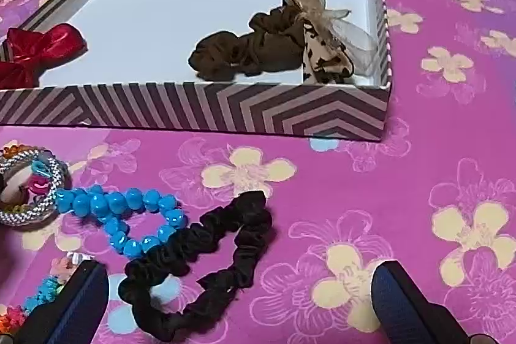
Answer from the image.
[request] Going by the image alone, is the red bow on the right or the left of the striped box at pixel (293,110)?
[reply] left
[request] Which direction, right or left, would a robot push the red bow to get it to the black scrunchie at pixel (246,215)?
[reply] right
[request] Take the black scrunchie as the reference point: in the frame, is the striped box at pixel (293,110) up or down from it?
[reply] up
[request] Is the red bow farther from the camera or closer to it than the striped box at pixel (293,110)?
[reply] farther
[request] From the camera's point of view, does the black scrunchie need to move closer or farther to get to the red bow?
[reply] farther
[request] Relative to the photo, should the red bow be pushed down or up so it arrives at the striped box at pixel (293,110)?
[reply] down
